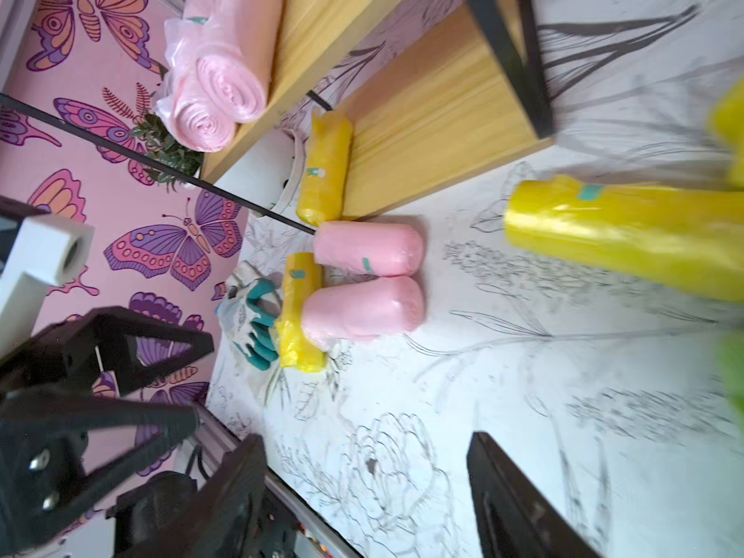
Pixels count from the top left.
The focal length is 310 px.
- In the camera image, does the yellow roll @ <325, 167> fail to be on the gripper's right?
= yes
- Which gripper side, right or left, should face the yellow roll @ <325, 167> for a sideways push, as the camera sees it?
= left
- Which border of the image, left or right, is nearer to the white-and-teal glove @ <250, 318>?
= left
